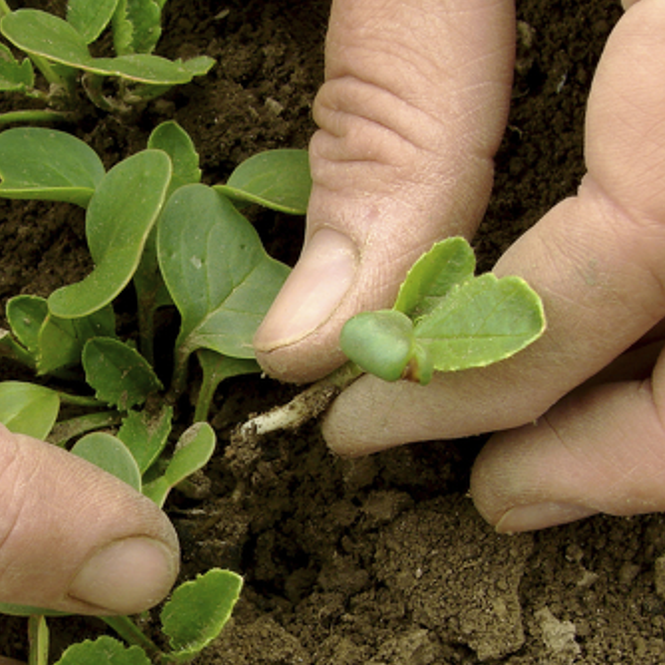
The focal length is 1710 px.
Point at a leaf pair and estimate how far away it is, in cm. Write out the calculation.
Position in the image: (444, 319)
Endpoints: (343, 349), (536, 295)
Span in pixels = sqrt((536 - 343)**2 + (349 - 295)**2) = 200 px
True span ~ 2.2 cm
Distance from the camera = focal length * true span / span in pixels = 1710 * 2.2 / 200 = 18.8 cm
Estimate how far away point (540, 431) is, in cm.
20.9
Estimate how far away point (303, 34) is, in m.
0.255
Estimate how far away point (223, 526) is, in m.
0.231
